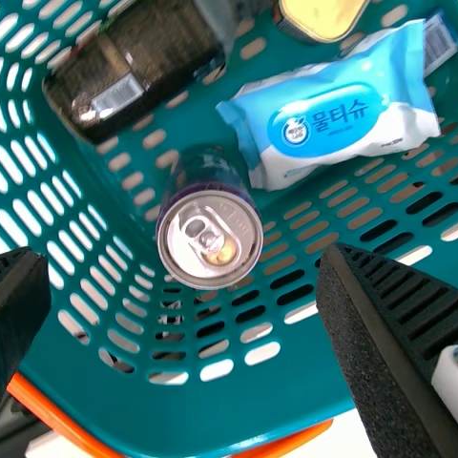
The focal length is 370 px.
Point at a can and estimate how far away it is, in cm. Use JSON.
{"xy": [210, 234], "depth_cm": 18.8}
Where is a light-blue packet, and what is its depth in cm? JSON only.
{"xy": [311, 116], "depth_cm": 26.4}
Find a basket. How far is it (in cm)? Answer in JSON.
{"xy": [153, 366], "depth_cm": 23.8}
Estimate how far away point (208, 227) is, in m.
0.187
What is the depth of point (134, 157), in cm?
32.5
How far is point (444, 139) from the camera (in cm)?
27.8
